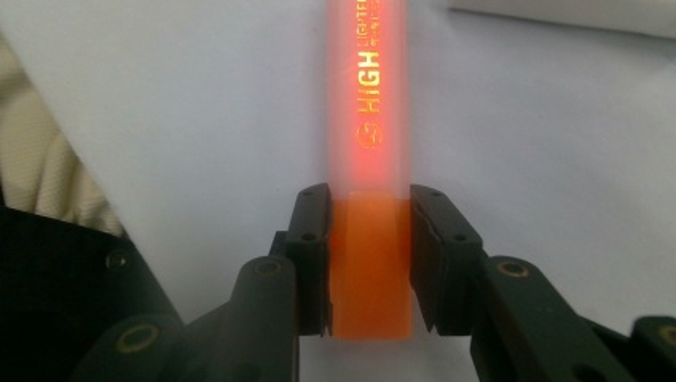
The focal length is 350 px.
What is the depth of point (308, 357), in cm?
11.4
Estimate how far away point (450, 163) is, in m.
0.120
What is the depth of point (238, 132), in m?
0.122
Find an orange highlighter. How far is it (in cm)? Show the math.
Position in the image: (369, 182)
Edge pixels: (329, 169), (409, 169)
Size in the image = 409 - 329 = 80 px
Actual size ≈ 1.9 cm
Depth = focal length × actual size / size in the image = 350 × 1.9 / 80 = 8.3 cm
